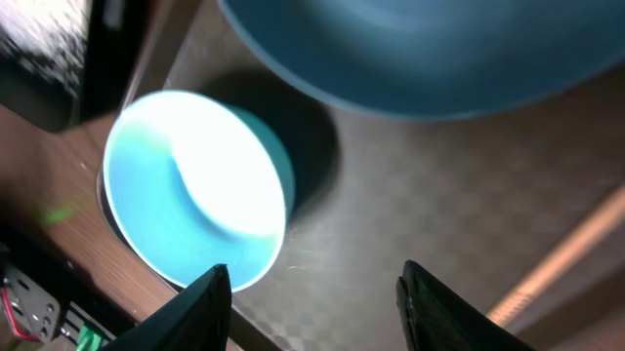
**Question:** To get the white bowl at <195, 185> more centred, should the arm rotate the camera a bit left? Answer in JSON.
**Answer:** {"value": "yes"}

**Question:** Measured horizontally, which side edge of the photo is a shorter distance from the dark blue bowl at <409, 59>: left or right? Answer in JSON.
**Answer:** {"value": "right"}

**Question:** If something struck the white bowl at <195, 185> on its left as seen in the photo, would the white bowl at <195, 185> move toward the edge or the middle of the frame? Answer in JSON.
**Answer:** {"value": "the middle"}

